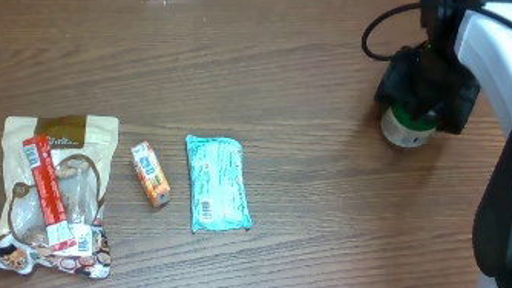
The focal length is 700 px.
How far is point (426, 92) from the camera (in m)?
0.801
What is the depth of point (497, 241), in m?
0.524
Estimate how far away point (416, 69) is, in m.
0.797
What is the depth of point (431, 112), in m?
0.826
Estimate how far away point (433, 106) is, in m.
0.822
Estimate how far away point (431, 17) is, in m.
0.691
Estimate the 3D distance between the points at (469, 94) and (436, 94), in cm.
5.8
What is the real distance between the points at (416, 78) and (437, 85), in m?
0.027
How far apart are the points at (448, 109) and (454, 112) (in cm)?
0.8
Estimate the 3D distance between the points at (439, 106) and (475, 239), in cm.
29.5
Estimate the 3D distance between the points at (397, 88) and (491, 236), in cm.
33.2
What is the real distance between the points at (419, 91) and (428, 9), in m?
0.135
